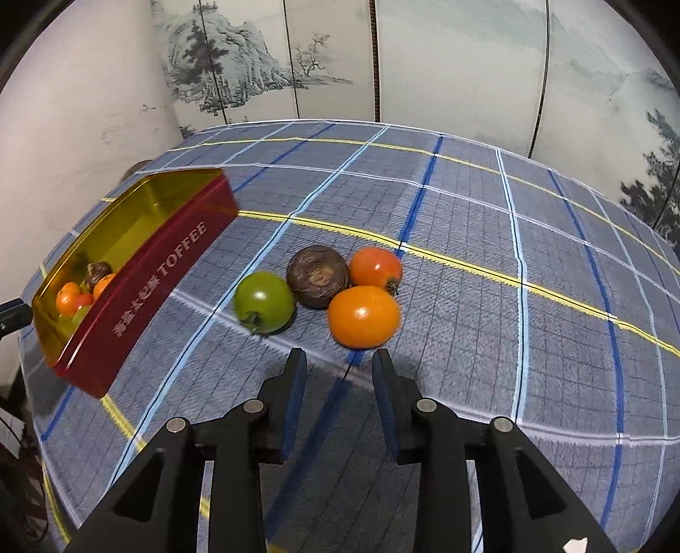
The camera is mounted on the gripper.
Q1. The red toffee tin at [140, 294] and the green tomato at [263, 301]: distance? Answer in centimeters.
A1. 11.2 cm

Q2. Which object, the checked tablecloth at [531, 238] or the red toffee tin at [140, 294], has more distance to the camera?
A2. the checked tablecloth

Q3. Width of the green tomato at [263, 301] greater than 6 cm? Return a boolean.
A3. false

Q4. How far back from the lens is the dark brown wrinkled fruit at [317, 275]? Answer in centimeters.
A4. 15.7 cm

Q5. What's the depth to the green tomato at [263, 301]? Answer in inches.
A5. 5.4 in

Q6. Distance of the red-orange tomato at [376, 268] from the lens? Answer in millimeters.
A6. 153 mm

